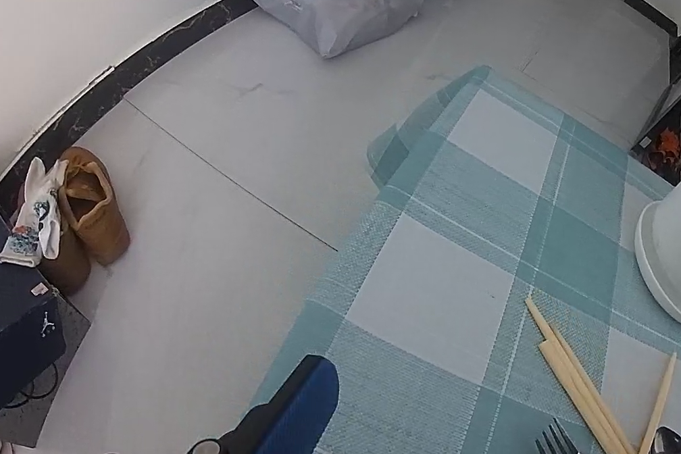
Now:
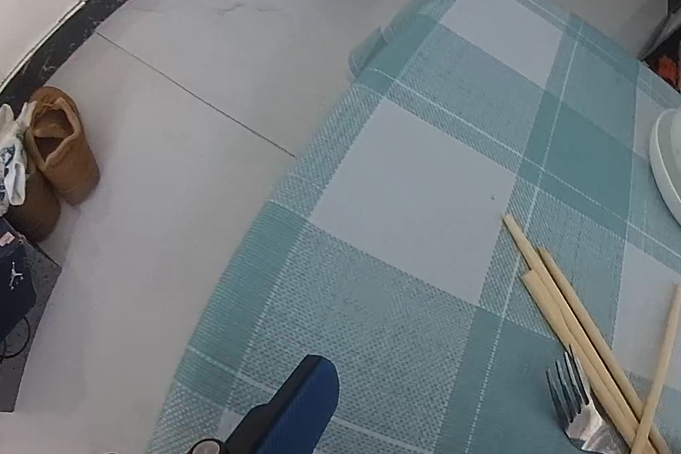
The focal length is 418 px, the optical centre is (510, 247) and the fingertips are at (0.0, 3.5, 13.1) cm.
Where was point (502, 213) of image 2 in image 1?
[502, 309]
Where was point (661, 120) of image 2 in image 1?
[644, 213]
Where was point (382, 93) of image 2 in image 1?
[400, 209]
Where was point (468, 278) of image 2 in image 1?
[474, 363]
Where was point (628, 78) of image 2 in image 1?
[617, 174]
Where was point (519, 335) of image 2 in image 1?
[515, 409]
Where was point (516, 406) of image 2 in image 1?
out of view
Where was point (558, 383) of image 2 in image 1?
[547, 448]
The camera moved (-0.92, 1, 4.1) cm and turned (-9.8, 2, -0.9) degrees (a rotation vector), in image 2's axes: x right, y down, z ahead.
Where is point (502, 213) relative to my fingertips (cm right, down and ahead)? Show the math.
In image 1: (502, 309)
Lens distortion: small
With the camera's turn undone = (502, 309) rotated by (9.8, -2, 0.9) degrees = (487, 237)
Parallax in y = 237 - 213 = 24 px
Pixels from centre = 237 - 247 = -10 px
Depth = (focal length × move down - pixels from centre × move ahead) / parallax = (418 × 1 - (-10) × 4.1) / 24 = (418 - (-41)) / 24 = 459 / 24 = 19.1 cm
Right of the camera = (x - centre x) × depth / focal length = (502 - 510) × 19.1 / 418 = -0.4 cm
Down from the camera = (y - centre y) × depth / focal length = (213 - 247) × 19.1 / 418 = -1.6 cm
From the fingertips = (right, down, depth) - fingertips = (-0.4, -1.6, 19.1) - (0.0, 3.5, 13.1) = (-0.4, -5.1, 6.0) cm
Would closing now pinch that exact spot? no
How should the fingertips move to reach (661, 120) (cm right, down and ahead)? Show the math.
In image 1: (644, 213)
Lens distortion: too large to triangulate
Estimated depth ≈ 25.8 cm
Right of the camera ≈ 10.1 cm
Down from the camera ≈ -8.5 cm
From the fingertips = (right, down, depth) - fingertips = (10.1, -8.5, 25.8) - (0.0, 3.5, 13.1) = (10.1, -12.0, 12.7) cm
Would closing now pinch that exact spot? no
